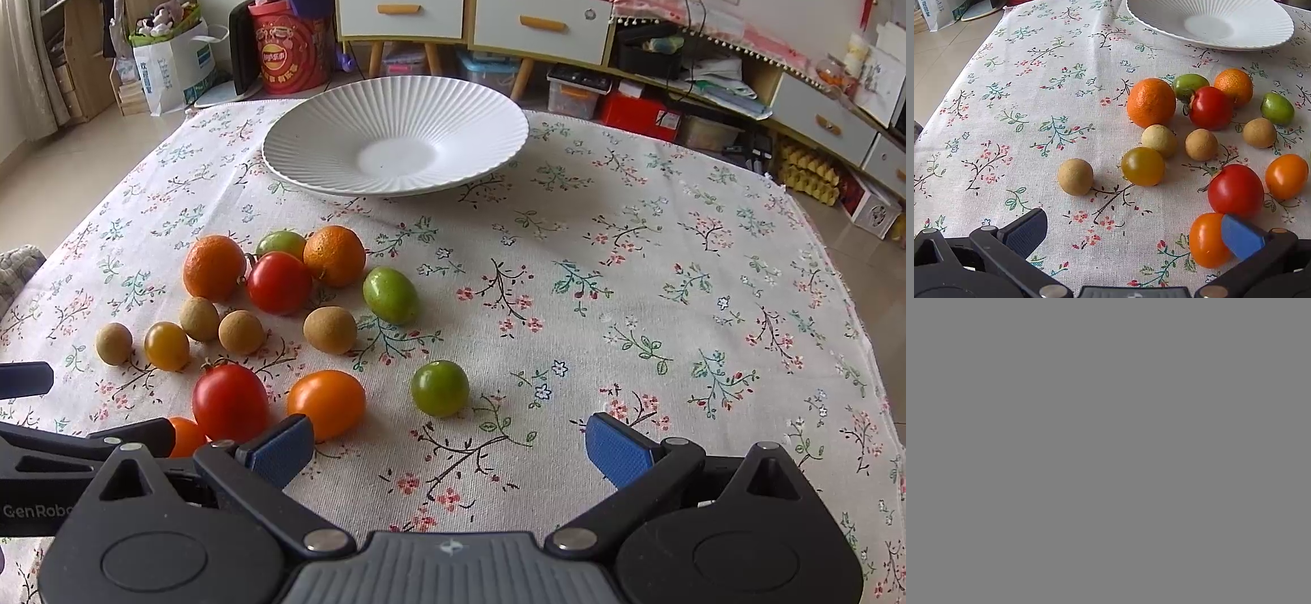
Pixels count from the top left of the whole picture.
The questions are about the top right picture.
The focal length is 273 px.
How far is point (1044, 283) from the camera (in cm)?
6.3
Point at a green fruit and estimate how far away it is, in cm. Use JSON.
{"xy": [1189, 85], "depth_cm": 23.0}
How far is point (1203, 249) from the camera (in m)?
0.146
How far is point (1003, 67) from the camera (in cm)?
29.4
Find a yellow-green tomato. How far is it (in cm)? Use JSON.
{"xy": [1142, 166], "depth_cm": 18.4}
